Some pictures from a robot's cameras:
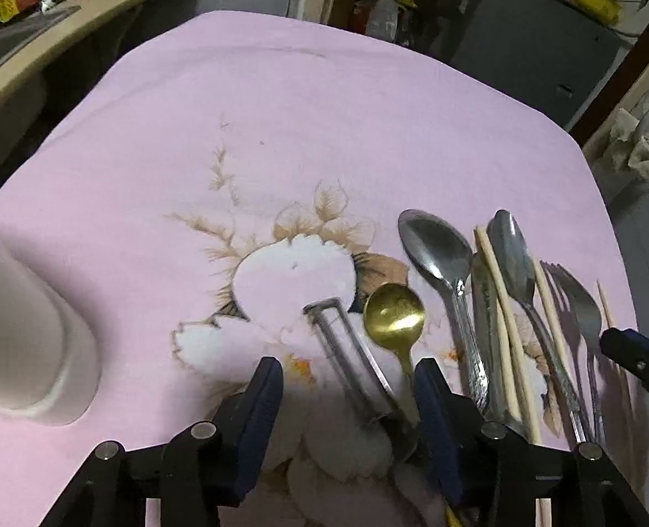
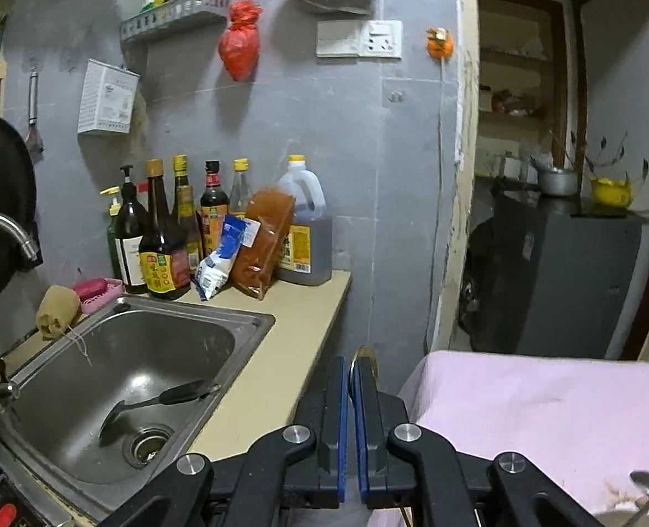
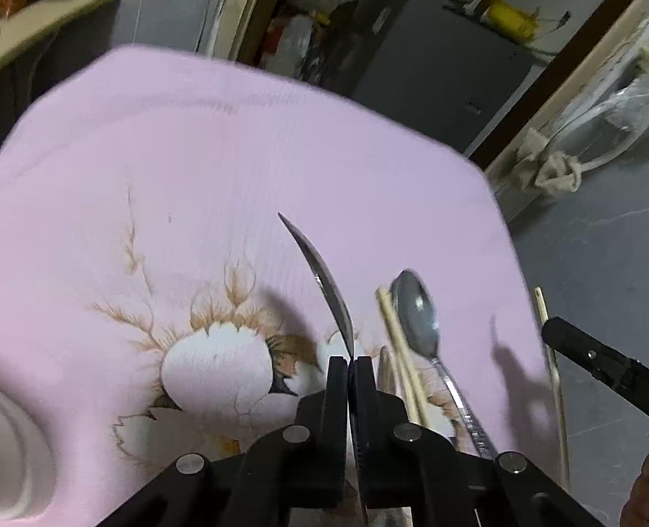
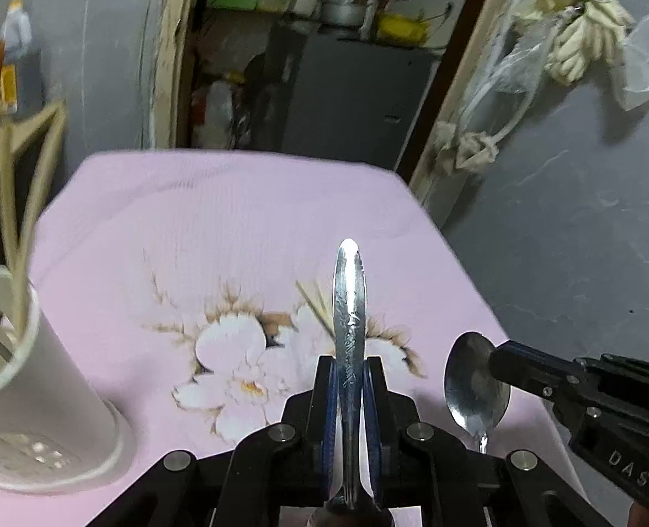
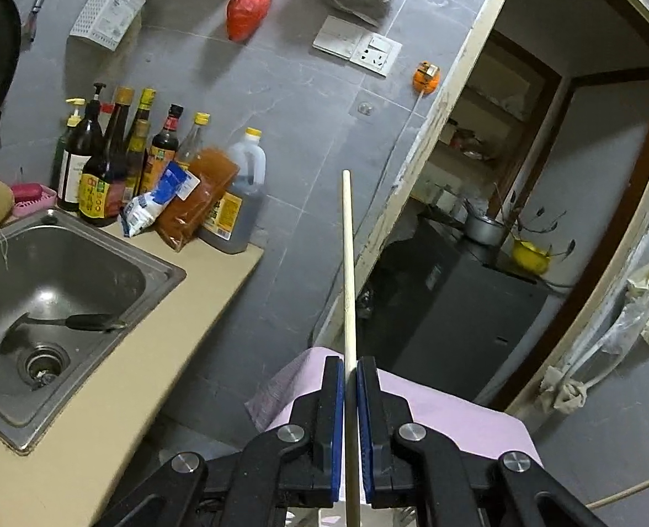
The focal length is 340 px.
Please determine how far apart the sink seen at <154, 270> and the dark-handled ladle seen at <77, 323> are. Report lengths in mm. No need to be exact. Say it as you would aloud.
one hundred seventy-four millimetres

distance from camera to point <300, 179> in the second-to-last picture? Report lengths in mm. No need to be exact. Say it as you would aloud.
four hundred twenty-three millimetres

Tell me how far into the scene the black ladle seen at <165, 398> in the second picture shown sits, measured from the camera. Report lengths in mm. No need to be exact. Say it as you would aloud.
three hundred ninety-one millimetres

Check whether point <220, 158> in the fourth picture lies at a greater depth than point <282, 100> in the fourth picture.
no

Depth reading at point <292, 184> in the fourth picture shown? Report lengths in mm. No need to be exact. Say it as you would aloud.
four hundred eight millimetres

